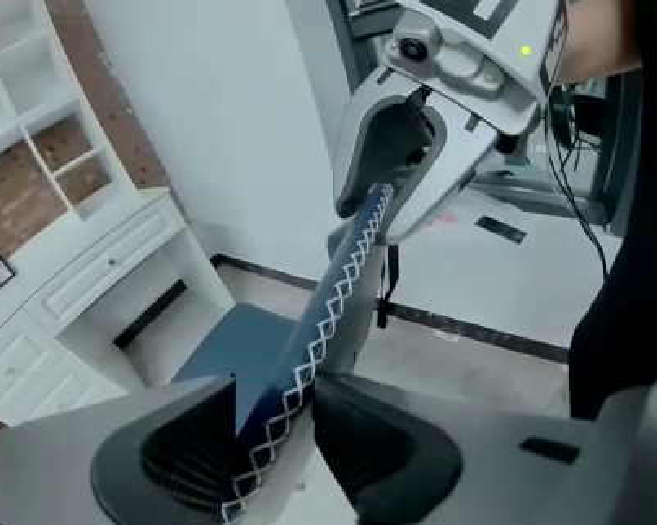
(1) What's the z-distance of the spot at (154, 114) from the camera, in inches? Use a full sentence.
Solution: The distance from the camera to the spot at (154, 114) is 36.5 in.
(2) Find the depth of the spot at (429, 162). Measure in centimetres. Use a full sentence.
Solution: The estimated depth of the spot at (429, 162) from the camera is 14.5 cm.
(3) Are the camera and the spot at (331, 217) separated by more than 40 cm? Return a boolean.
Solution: True
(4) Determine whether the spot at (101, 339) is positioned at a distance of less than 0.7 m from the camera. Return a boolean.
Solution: False
